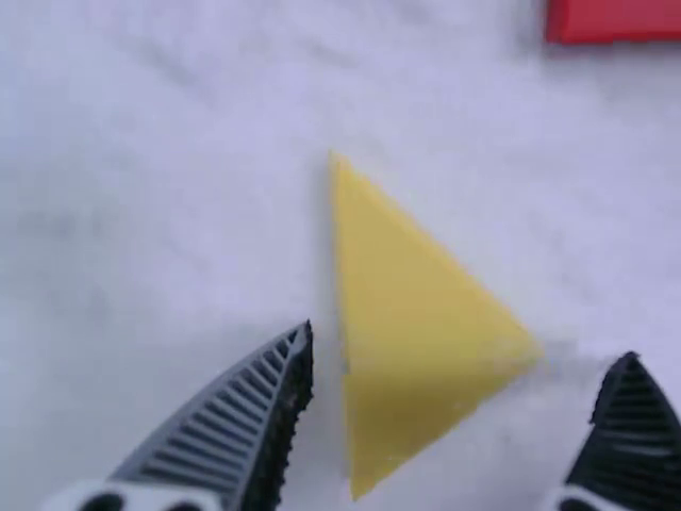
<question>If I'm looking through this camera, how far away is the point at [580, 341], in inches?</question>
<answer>4.9 inches</answer>
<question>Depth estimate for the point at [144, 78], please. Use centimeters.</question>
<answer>10.8 centimeters</answer>
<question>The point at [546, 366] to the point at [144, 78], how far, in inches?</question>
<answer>4.8 inches</answer>
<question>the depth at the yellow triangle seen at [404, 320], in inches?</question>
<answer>4.7 inches</answer>
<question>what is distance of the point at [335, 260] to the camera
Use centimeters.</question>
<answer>12.1 centimeters</answer>
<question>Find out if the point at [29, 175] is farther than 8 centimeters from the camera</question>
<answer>yes</answer>
